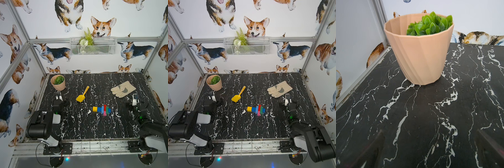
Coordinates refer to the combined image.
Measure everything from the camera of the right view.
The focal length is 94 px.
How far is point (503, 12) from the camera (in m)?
0.33
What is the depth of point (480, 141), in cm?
9.0
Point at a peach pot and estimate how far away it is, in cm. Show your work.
Location: (420, 55)
Endpoints: (388, 40), (446, 54)
Size in the image = √((446 - 388)² + (54 - 40)²) = 60 px
Real size ≈ 10.9 cm
Depth = focal length · real size / size in the image = 94 · 10.9 / 60 = 17.1 cm
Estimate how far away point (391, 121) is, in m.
0.18
